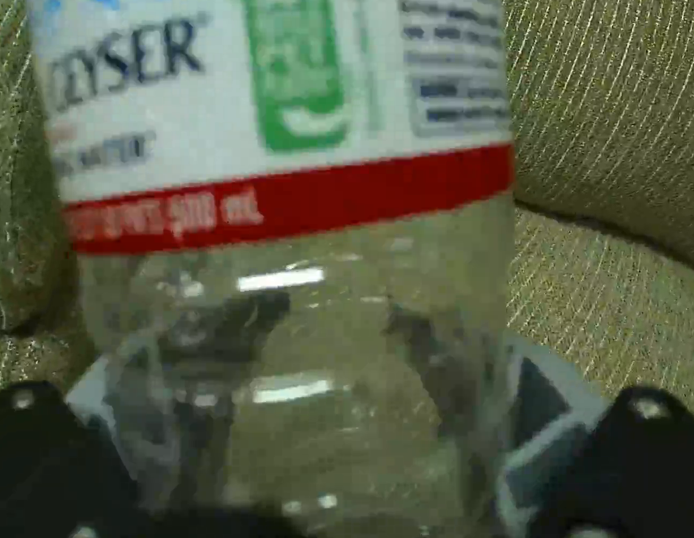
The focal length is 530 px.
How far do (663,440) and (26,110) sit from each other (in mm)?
234

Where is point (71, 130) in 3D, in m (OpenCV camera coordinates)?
(-0.037, -0.018, 0.066)

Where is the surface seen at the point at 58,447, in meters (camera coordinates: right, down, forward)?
(-0.038, 0.024, 0.068)

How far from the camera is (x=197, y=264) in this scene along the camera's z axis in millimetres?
64

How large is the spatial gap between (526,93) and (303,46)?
1.123 feet

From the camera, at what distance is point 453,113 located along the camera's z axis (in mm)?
68

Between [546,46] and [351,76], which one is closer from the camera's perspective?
[351,76]

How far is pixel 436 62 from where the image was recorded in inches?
2.58

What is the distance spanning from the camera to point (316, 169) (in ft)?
0.201

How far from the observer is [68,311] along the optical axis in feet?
0.776

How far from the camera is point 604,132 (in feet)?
1.185

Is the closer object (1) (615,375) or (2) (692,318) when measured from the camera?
(1) (615,375)

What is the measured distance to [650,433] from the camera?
7.1cm

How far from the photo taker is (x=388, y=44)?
6.1 centimetres

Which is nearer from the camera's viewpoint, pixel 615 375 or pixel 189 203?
pixel 189 203

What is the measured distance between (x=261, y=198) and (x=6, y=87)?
0.638 ft

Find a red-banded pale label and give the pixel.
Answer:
[266,12]

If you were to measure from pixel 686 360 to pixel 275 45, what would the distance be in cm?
40.9
